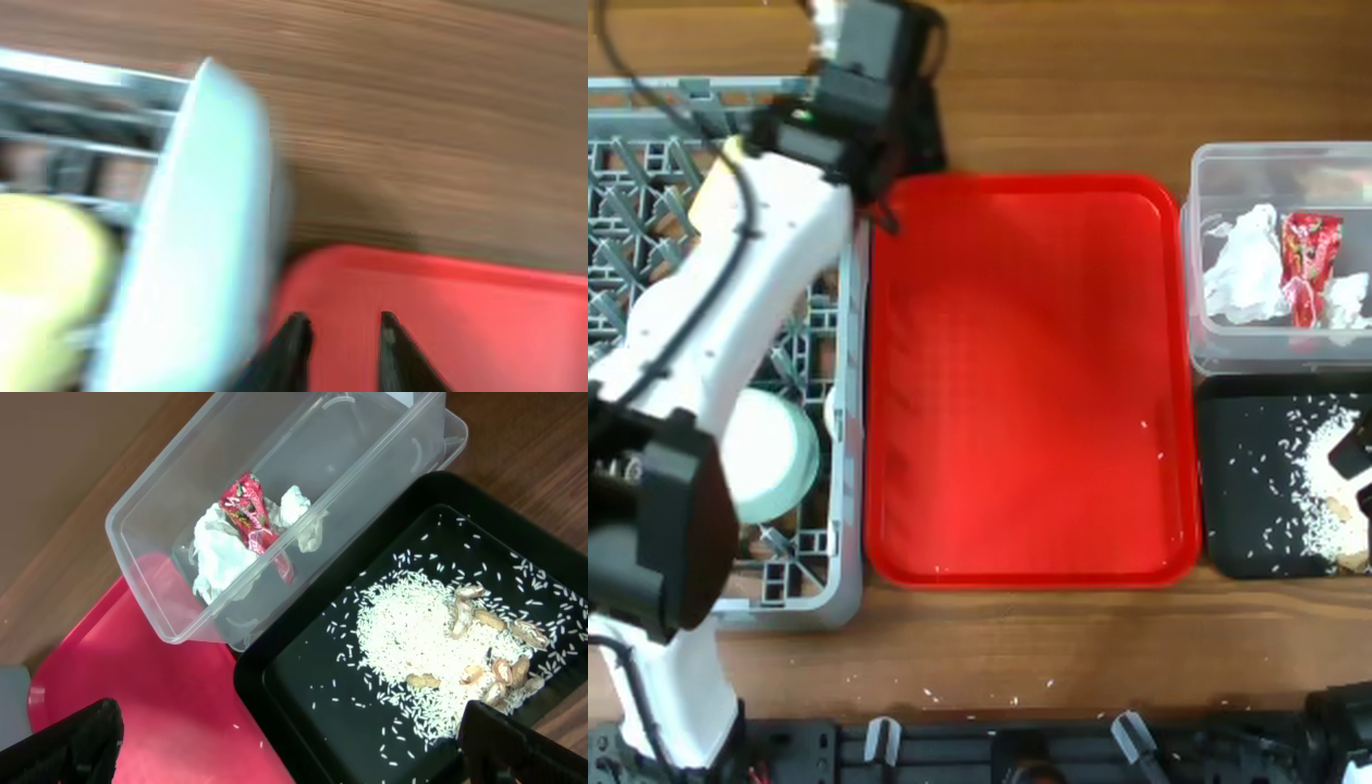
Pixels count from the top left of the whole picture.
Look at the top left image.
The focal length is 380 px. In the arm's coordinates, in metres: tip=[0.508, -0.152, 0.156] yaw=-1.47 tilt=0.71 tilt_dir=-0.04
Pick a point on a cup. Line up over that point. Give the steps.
Cup: at (29, 278)
Going straight down, the gripper lands at: (313, 308)
Error right in the image ≈ -0.109 m
Error up in the image ≈ 0.014 m
Image right, in the arm's axes = (cos(yaw), sin(yaw)) = (cos(-1.47), sin(-1.47)) = (0.101, -0.995)
Image up, in the arm's axes = (-sin(yaw), cos(yaw)) = (0.995, 0.101)
Move = error right × image right + error up × image up = -0.109 × (0.101, -0.995) + 0.014 × (0.995, 0.101) = (0.003, 0.110) m
New position = tip + move = (0.508, -0.152) + (0.003, 0.110) = (0.511, -0.042) m
Distance to move = √(0.003² + 0.110²) = 0.110 m
Lined up to begin with (within 0.02 m)? 0.110 ≥ 0.02, so no
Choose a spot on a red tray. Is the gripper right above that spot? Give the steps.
Red tray: at (495, 336)
Going straight down, the gripper lands at: (313, 308)
Error right in the image ≈ 0.127 m
Error up in the image ≈ -0.019 m
Image right, in the arm's axes = (cos(yaw), sin(yaw)) = (cos(-1.47), sin(-1.47)) = (0.101, -0.995)
Image up, in the arm's axes = (-sin(yaw), cos(yaw)) = (0.995, 0.101)
Move = error right × image right + error up × image up = 0.127 × (0.101, -0.995) + (-0.019) × (0.995, 0.101) = (-0.006, -0.128) m
New position = tip + move = (0.508, -0.152) + (-0.006, -0.128) = (0.502, -0.280) m
Distance to move = √((-0.006)² + (-0.128)²) = 0.128 m
Lined up (within 0.02 m)? 0.128 ≥ 0.02, so no
